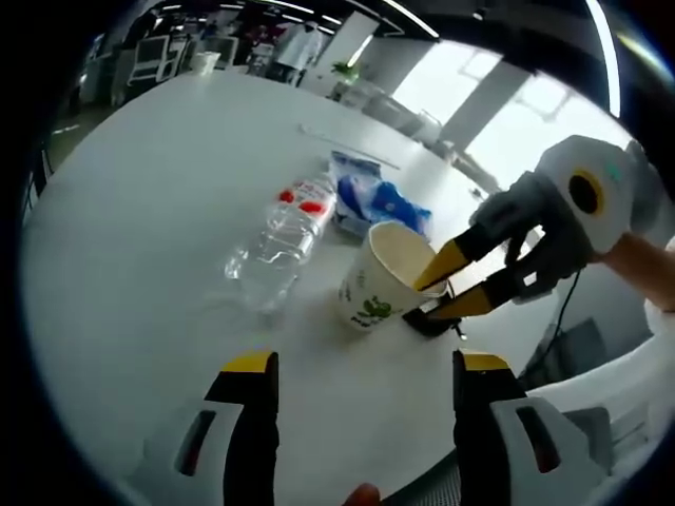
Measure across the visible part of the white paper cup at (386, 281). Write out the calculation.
Actual size ≈ 5.9 cm
Edges: (365, 239), (402, 313)
Size in pixels = sqrt((402 - 365)^2 + (313 - 239)^2) = 83 px
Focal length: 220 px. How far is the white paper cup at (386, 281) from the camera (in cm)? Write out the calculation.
Distance from the camera = focal length * actual size / size in pixels = 220 * 5.9 / 83 = 15.6 cm
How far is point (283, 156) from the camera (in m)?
0.311
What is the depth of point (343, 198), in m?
0.308
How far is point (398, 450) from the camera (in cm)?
13.3
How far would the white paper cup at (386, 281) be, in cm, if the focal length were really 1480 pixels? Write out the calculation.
Distance from the camera = focal length * actual size / size in pixels = 1480 * 5.9 / 83 = 105.2 cm
